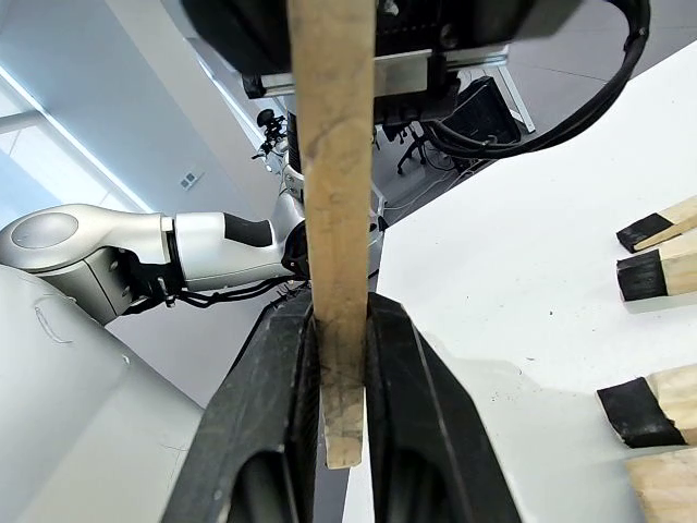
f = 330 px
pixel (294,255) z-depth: 29.6 cm
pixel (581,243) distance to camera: 32.1 cm
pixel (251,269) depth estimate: 29.8 cm
